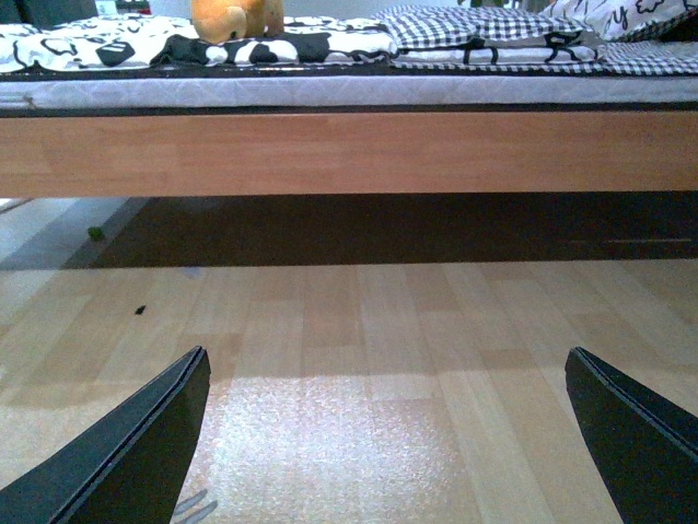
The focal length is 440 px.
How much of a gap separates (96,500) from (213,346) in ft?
2.99

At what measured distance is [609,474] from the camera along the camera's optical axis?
0.09m

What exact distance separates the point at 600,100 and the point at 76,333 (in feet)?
4.02

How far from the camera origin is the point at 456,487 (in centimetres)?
63.9

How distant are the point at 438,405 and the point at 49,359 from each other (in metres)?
0.79

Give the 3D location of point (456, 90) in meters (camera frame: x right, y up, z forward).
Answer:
(0.213, 0.339, 0.859)

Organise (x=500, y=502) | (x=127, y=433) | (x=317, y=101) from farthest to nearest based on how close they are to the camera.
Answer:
(x=317, y=101)
(x=500, y=502)
(x=127, y=433)

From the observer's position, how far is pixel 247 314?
39.99 inches

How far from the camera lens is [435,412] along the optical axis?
77.2 cm

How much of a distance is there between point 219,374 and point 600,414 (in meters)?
0.85

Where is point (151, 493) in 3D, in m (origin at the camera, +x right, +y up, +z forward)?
(-0.035, -0.041, 0.076)

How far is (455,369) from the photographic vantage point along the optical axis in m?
0.87

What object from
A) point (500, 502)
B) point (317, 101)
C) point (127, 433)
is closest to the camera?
point (127, 433)

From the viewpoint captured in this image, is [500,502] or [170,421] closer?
[170,421]

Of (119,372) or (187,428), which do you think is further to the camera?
(119,372)

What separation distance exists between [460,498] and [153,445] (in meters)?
0.66

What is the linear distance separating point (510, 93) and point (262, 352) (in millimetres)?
732

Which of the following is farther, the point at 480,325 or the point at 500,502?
the point at 480,325

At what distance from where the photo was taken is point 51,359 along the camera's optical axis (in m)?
0.89

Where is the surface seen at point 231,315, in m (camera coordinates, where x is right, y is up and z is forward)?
(-0.274, -0.125, 1.012)

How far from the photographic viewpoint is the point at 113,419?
0.08 meters

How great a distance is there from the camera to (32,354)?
2.957 feet

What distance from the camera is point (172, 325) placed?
0.98m
